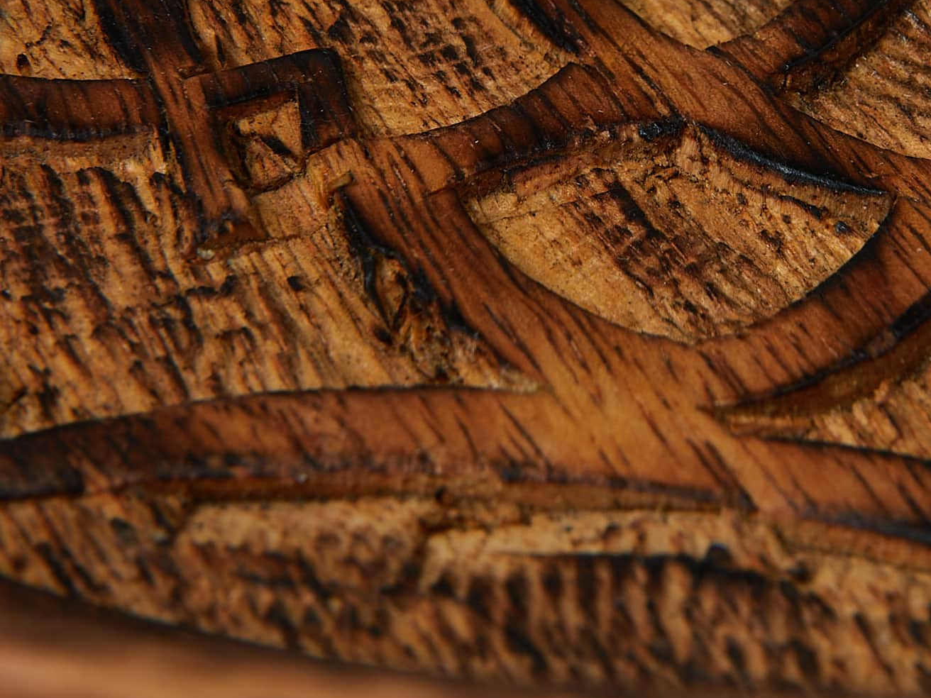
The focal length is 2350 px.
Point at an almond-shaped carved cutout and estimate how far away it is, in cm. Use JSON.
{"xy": [678, 233], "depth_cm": 14.3}
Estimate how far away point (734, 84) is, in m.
0.147
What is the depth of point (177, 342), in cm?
13.5
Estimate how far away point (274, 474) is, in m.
0.131
